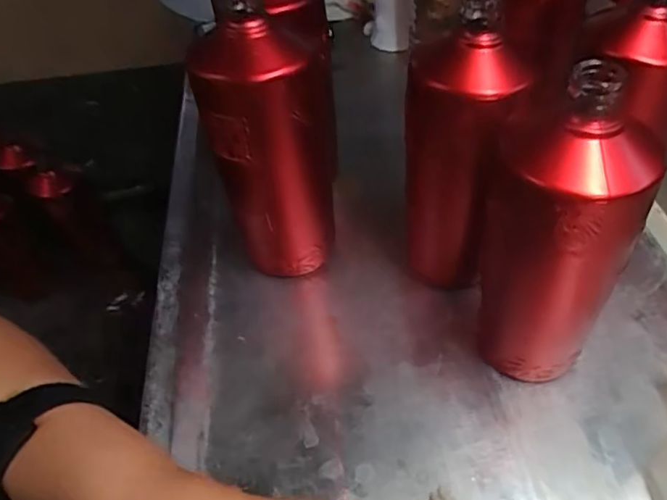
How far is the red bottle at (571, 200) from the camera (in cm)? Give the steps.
Edges: (625, 70), (495, 368)
True size ≈ 19.0 cm
Apparent size = √((625 - 495)² + (368 - 70)²) = 325 px
Focal length ≈ 540 px
Distance = focal length · true size / apparent size = 540 · 19.0 / 325 = 31.6 cm
